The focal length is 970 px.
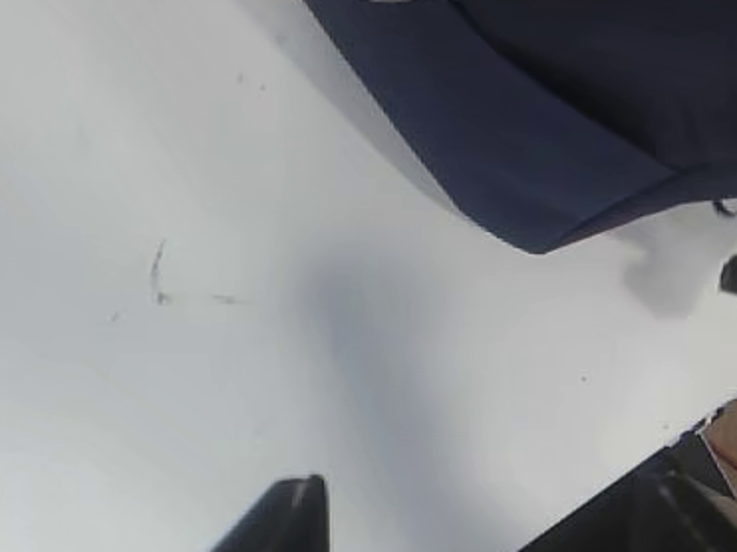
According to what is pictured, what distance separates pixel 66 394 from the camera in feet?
1.12

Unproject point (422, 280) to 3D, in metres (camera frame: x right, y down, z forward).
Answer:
(0.020, 0.002, 0.363)

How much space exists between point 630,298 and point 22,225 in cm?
22.3

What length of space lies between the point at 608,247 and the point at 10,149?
217mm

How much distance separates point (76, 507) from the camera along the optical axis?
0.34m

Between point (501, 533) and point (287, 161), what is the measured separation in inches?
6.34

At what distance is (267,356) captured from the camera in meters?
0.35

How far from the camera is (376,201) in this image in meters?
0.36

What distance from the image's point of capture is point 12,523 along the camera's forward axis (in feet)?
1.11

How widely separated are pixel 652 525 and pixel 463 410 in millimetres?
264

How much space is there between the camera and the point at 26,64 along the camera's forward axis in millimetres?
339

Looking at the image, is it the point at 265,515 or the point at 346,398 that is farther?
the point at 346,398

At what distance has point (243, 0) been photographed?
1.151 ft

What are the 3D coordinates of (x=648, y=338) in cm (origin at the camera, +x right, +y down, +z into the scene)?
(11.2, 2.5, 38.1)

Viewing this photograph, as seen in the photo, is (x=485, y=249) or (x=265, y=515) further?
(x=485, y=249)

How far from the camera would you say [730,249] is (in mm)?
388

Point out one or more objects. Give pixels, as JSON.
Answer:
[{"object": "bag", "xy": [666, 24]}]
